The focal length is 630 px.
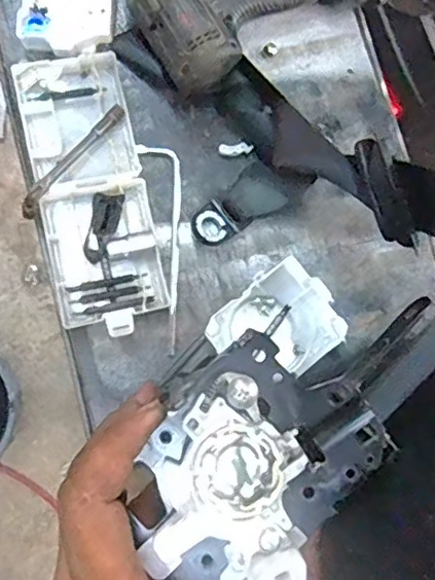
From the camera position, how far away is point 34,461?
136.8cm

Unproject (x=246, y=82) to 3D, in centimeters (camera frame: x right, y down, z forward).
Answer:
(2.5, -17.9, 52.9)

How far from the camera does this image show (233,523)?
0.864 ft

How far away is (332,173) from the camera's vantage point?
0.45 metres

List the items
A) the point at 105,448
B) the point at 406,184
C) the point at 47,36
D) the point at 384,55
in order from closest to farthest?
the point at 105,448 < the point at 406,184 < the point at 47,36 < the point at 384,55

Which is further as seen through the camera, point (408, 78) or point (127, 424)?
point (408, 78)

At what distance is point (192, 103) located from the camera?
53.9cm

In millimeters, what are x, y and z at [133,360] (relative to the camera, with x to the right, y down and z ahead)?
(-68, 56, 509)

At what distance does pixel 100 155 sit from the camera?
1.697 feet

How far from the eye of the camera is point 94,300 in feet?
1.64

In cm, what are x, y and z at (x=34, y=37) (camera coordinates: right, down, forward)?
(-15.1, -20.9, 50.3)

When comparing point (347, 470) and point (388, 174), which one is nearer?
point (347, 470)

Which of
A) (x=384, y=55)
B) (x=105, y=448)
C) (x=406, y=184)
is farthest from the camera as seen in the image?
(x=384, y=55)

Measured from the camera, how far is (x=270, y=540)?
0.26 metres

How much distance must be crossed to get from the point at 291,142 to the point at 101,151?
162 mm

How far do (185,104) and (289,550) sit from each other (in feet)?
1.28

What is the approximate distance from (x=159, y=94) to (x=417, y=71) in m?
0.67

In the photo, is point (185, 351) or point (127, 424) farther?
point (185, 351)

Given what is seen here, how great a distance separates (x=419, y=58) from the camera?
1.02 meters

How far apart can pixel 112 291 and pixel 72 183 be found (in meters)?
0.09

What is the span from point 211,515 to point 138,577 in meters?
0.04

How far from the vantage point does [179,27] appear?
0.47 metres

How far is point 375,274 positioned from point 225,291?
13.2 centimetres
